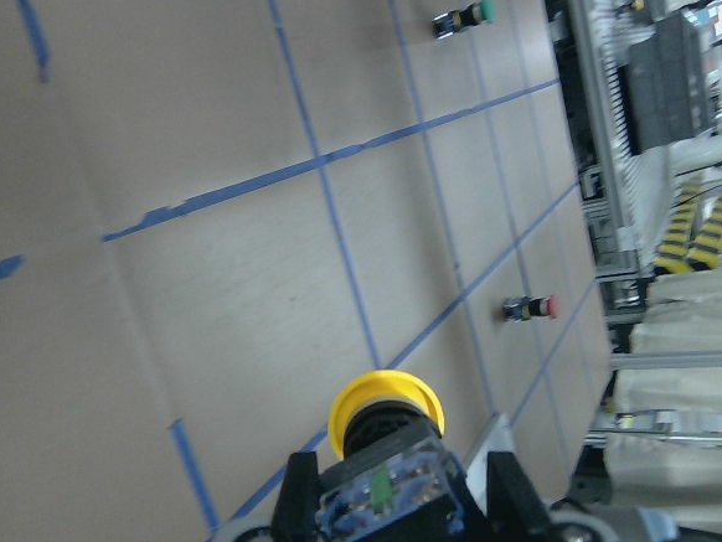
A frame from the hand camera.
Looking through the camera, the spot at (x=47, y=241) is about 33.3 cm away.
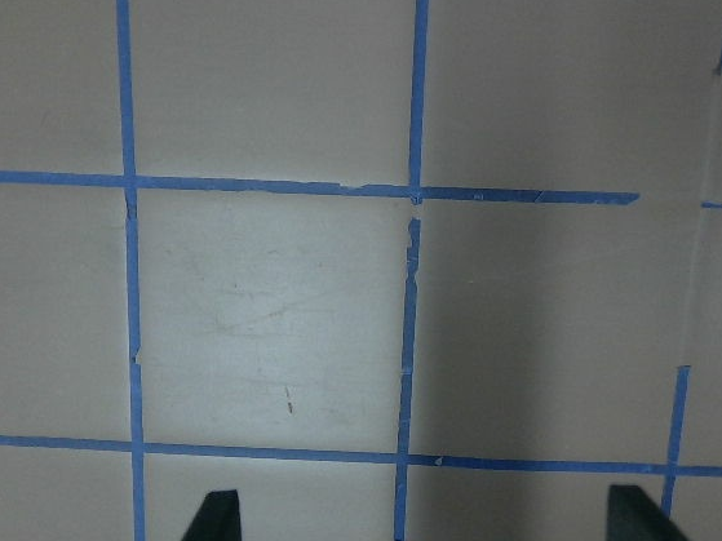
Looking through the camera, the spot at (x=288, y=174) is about 50.2 cm away.
